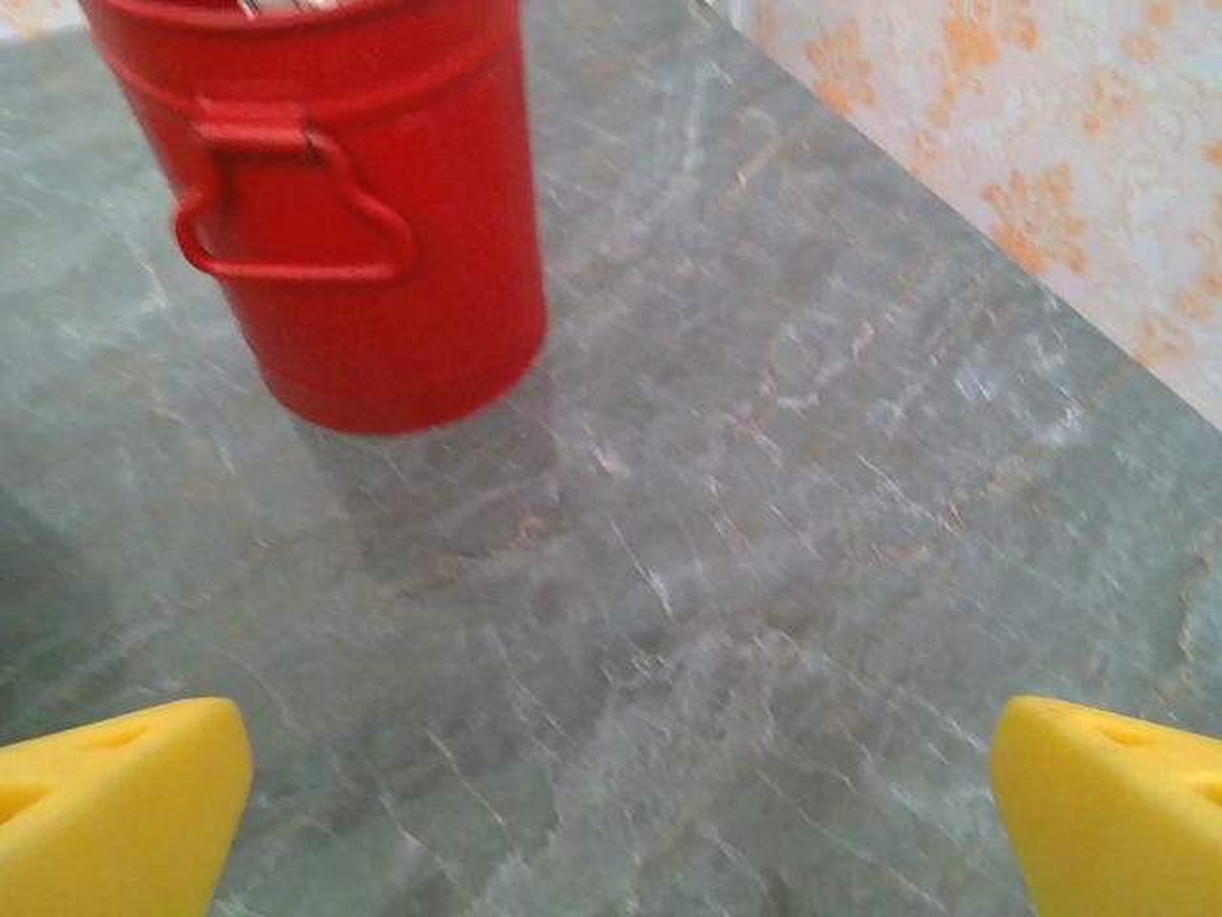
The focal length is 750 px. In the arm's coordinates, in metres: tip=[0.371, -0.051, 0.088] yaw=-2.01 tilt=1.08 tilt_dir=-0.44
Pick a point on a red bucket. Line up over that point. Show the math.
Red bucket: pixel (344, 211)
Going straight down, the gripper lands at: (623, 835)
Gap right in the image ≈ -0.055 m
Gap up in the image ≈ 0.098 m
Image right, in the arm's axes = (cos(yaw), sin(yaw)) = (cos(-2.01), sin(-2.01)) = (-0.425, -0.905)
Image up, in the arm's axes = (-sin(yaw), cos(yaw)) = (0.905, -0.425)
Move = gap right × image right + gap up × image up = -0.055 × (-0.425, -0.905) + 0.098 × (0.905, -0.425) = (0.112, 0.008) m
Goal = tip + move = (0.371, -0.051) + (0.112, 0.008) = (0.483, -0.043) m
Distance to move = √(0.112² + 0.008²) = 0.112 m
Already lined up (within 0.02 m)? 0.112 ≥ 0.02, so no
